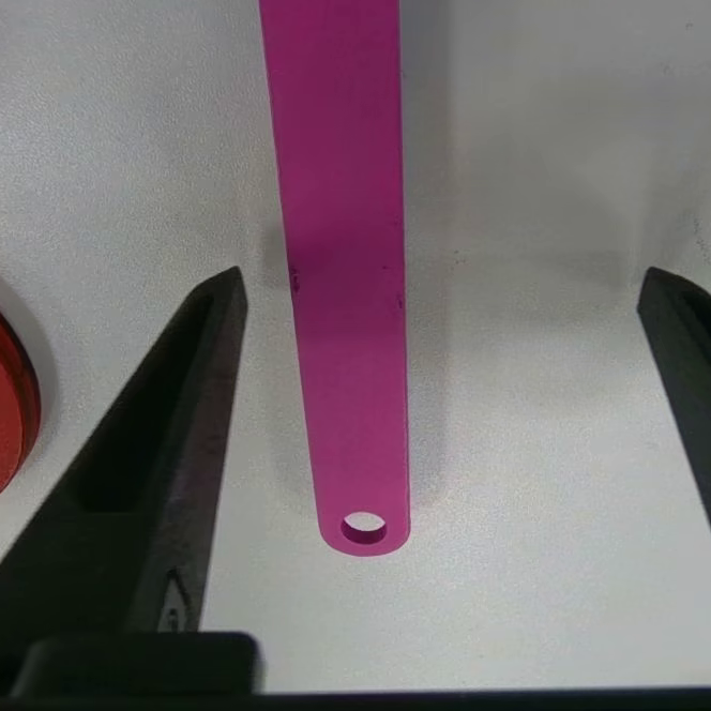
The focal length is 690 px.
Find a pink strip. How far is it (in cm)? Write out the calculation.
Pixel: (345, 241)
Edges: (285, 249), (403, 246)
Size in the image = sqrt((403 - 285)^2 + (249 - 246)^2) = 118 px
Actual size ≈ 2.0 cm
Distance = focal length * actual size / size in the image = 690 * 2.0 / 118 = 11.7 cm
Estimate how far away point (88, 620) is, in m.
0.064
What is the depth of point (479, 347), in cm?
13.6
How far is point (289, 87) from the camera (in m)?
0.103
